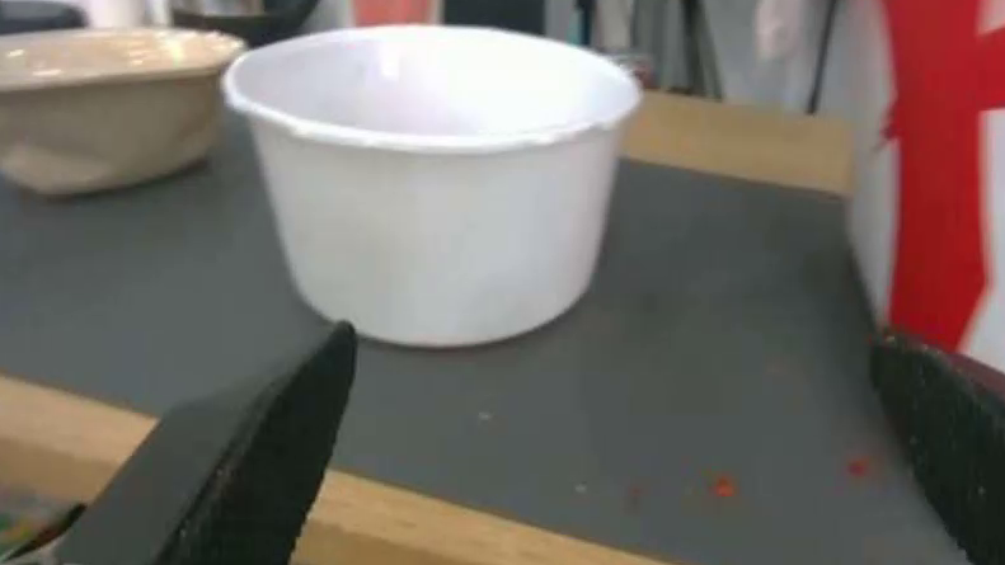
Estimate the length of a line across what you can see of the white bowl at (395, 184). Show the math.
Real span ≈ 18.3 cm
Edge pixels: (264, 178), (610, 195)
Span in the image = √((610 - 264)² + (195 - 178)²) = 346 px
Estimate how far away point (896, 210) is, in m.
0.285
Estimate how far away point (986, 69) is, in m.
0.226
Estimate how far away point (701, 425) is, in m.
0.299
